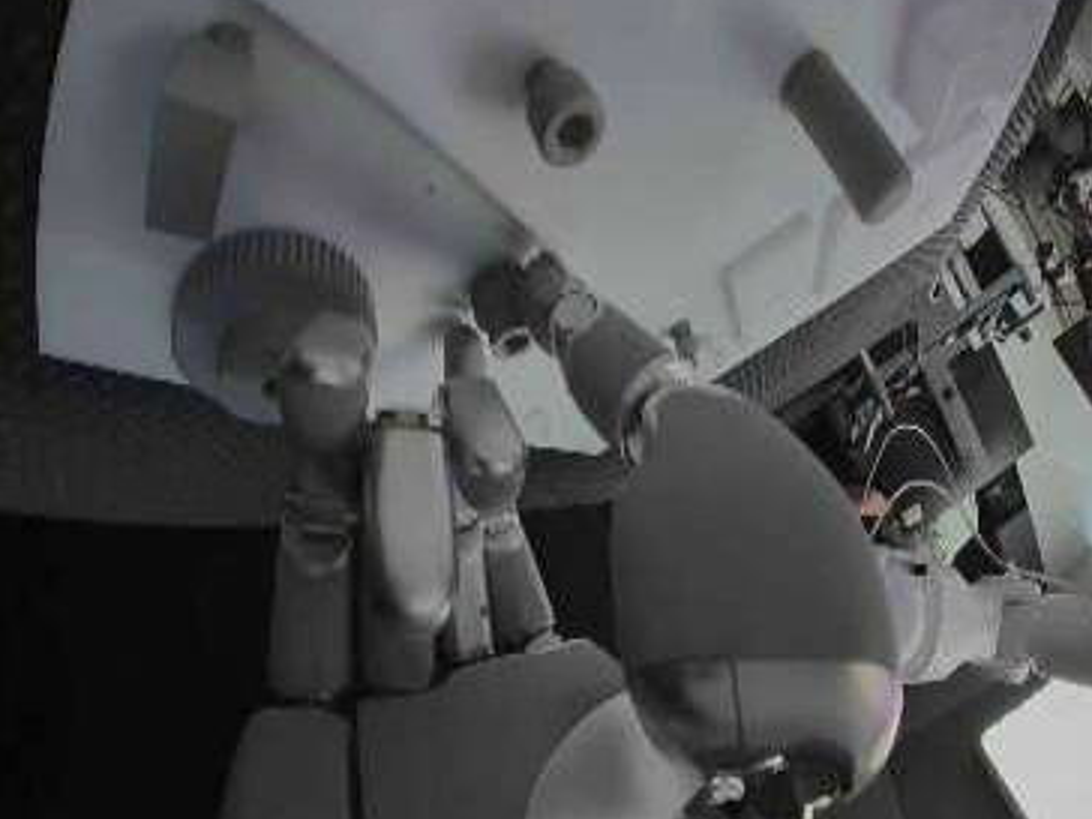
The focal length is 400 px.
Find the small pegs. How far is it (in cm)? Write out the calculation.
Location: (562, 109)
Endpoints: (564, 64), (564, 166)
Size in pixels = 166 - 64 = 102 px
Real size ≈ 1.6 cm
Distance from the camera = focal length * real size / size in pixels = 400 * 1.6 / 102 = 6.3 cm
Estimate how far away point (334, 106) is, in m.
0.067
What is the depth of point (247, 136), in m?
0.062
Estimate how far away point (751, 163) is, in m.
0.114
